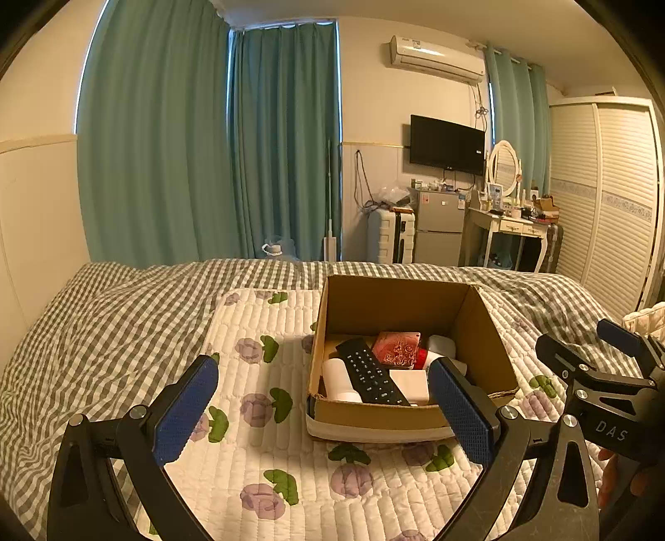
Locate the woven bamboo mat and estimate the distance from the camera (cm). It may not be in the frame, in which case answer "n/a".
n/a
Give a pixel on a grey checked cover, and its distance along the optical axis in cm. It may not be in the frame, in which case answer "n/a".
(104, 316), 29 cm
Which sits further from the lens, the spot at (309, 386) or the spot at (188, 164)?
The more distant is the spot at (188, 164).
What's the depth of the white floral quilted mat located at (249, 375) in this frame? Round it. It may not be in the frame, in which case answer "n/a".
Depth: 31 cm.
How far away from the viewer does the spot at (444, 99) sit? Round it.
Around 160 cm.
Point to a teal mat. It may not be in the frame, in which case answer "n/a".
n/a
